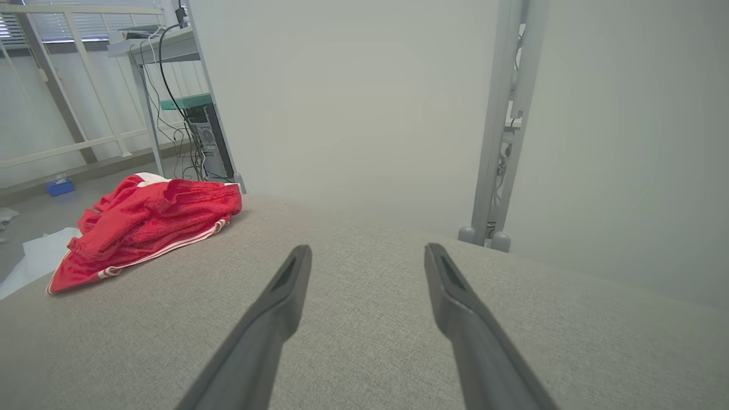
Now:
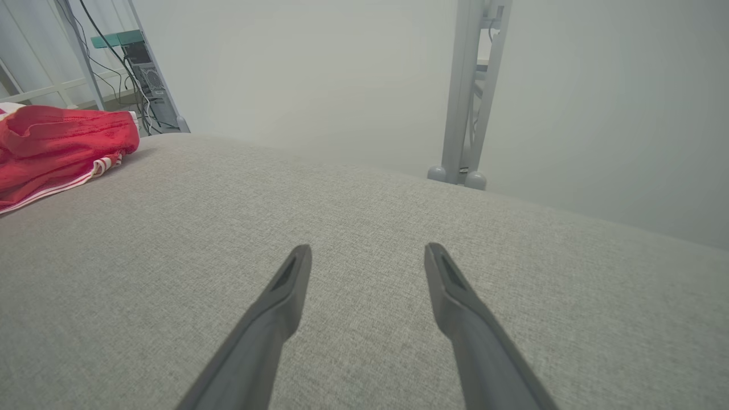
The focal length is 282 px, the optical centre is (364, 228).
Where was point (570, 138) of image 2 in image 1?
[582, 209]
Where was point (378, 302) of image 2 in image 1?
hidden
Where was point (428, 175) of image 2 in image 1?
[459, 236]
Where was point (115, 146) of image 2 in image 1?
[228, 210]
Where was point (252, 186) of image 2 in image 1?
[340, 247]
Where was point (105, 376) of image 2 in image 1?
[289, 378]
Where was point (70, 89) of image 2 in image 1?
[127, 139]
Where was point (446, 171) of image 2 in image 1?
[475, 230]
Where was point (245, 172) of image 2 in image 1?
[331, 235]
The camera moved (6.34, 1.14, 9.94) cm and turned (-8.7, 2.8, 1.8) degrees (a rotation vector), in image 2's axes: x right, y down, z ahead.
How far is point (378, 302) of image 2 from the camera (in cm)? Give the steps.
In image 1: hidden, so can't triangulate
Depth by eye ≈ 16.2 cm
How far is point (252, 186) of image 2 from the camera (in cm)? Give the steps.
In image 1: (340, 247)
Lens distortion: small
Corrected for the turn = (340, 247) rotated by (8.7, -2.8, -1.8) degrees = (326, 205)
Disparity in x = 326 - 252 = 74 px
Pixels from centre = 326 - 364 = -38 px
Depth = (focal length * move right - pixels from centre * move ahead) / disparity = (282 * 6.34 - (-38) * 9.94) / 74 = (1787.88 - (-377.72)) / 74 = 2165.6 / 74 = 29.3 cm
